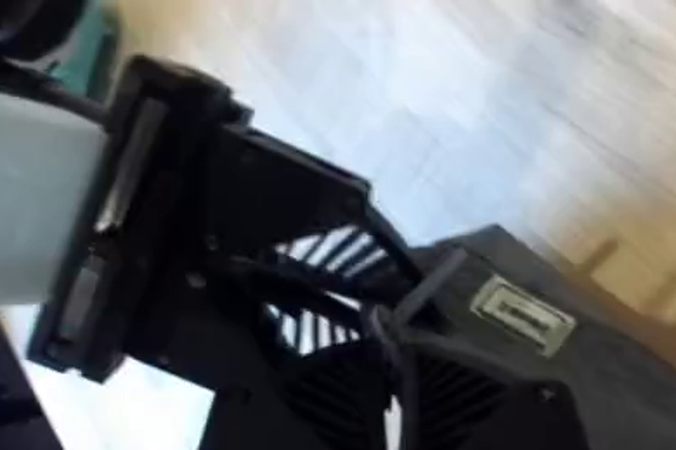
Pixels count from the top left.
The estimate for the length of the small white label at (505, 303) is 3.8cm.
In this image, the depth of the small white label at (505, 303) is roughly 24.7cm.
